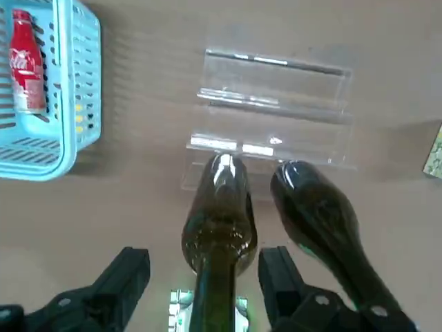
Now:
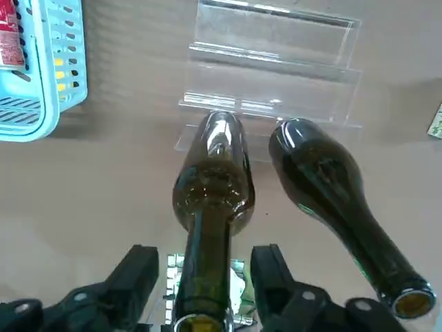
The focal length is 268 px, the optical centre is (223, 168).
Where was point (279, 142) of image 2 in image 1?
[280, 182]
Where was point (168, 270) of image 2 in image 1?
[170, 306]
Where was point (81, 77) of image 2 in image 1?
[96, 120]
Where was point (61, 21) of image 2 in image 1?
[83, 72]
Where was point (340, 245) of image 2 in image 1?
hidden
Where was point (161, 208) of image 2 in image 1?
[166, 243]
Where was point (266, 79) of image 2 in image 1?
[268, 122]
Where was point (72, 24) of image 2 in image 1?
[91, 73]
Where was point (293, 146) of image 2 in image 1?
[293, 188]
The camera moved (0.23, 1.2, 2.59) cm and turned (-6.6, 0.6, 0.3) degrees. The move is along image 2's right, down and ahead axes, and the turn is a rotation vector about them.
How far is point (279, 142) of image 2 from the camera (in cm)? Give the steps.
Same point in image 1: (280, 182)
Lens distortion: small
Corrected for the turn = (280, 182) rotated by (6.6, -0.6, -0.3) degrees = (277, 151)
Disparity in y = 151 - 142 = 9 px, too small to triangulate
Depth by eye ≈ 36.9 cm
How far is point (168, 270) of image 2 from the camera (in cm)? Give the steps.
Same point in image 1: (170, 306)
Lens distortion: small
Corrected for the turn = (170, 306) rotated by (6.6, -0.6, -0.3) degrees = (170, 269)
Disparity in x = 170 - 168 = 2 px, too small to triangulate
Depth by eye ≈ 71.2 cm
